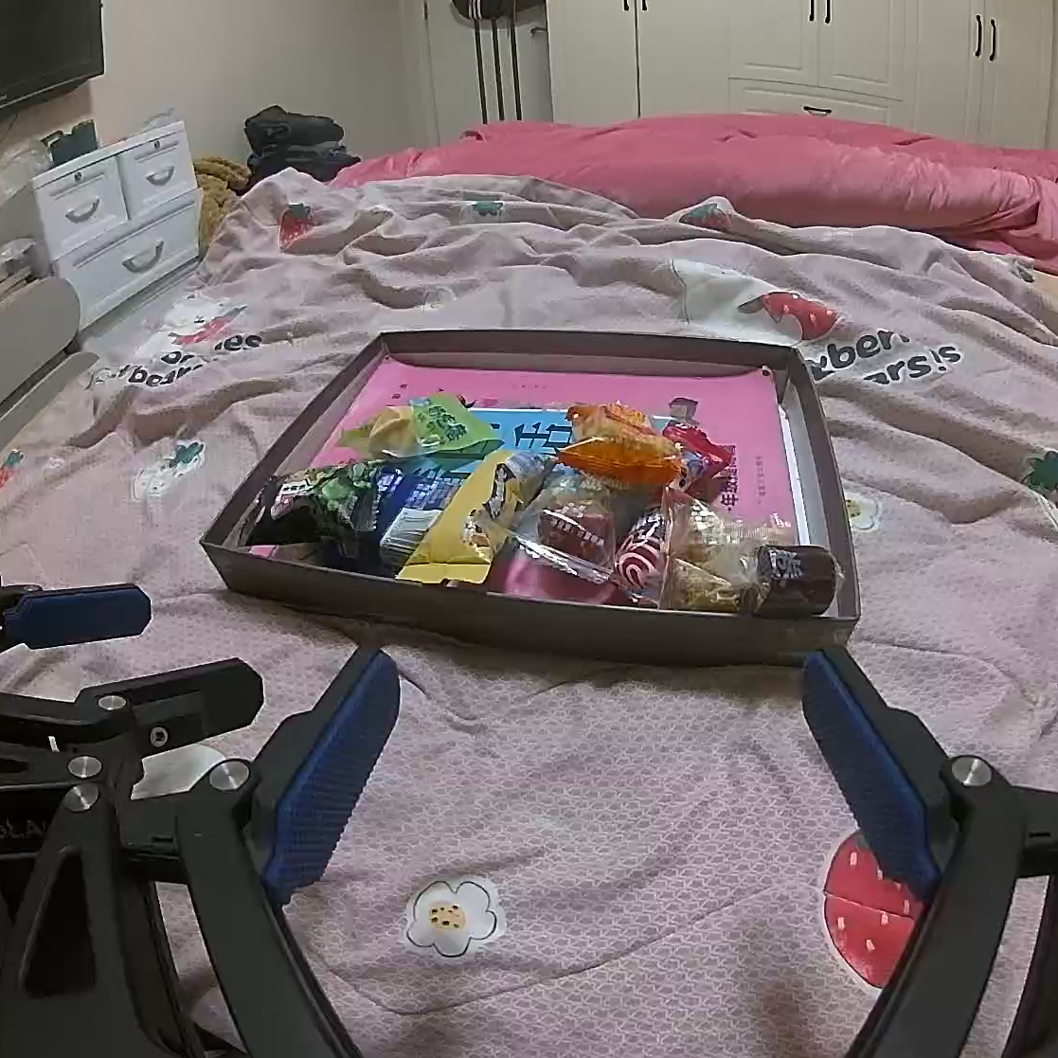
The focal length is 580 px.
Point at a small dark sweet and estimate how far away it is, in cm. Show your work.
Position in the image: (797, 577)
Opposite edges: (792, 546), (792, 616)
Size in pixels = 616 - 546 = 70 px
True size ≈ 2.5 cm
Distance from the camera = focal length * true size / size in pixels = 580 * 2.5 / 70 = 20.7 cm
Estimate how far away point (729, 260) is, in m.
0.504
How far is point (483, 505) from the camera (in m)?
0.241
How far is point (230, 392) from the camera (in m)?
0.373
